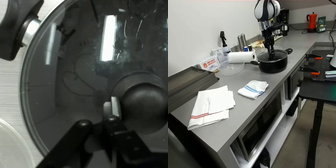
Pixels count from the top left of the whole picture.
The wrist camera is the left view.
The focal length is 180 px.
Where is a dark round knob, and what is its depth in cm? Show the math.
Position in the image: (145, 103)
Endpoints: (139, 132), (149, 84)
Size in the image = sqrt((149 - 139)^2 + (132 - 84)^2) = 49 px
Actual size ≈ 4.2 cm
Distance from the camera = focal length * actual size / size in the image = 180 * 4.2 / 49 = 15.4 cm
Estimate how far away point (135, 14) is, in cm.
18.1
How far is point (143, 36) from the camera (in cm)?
18.5
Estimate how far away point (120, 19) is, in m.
0.18
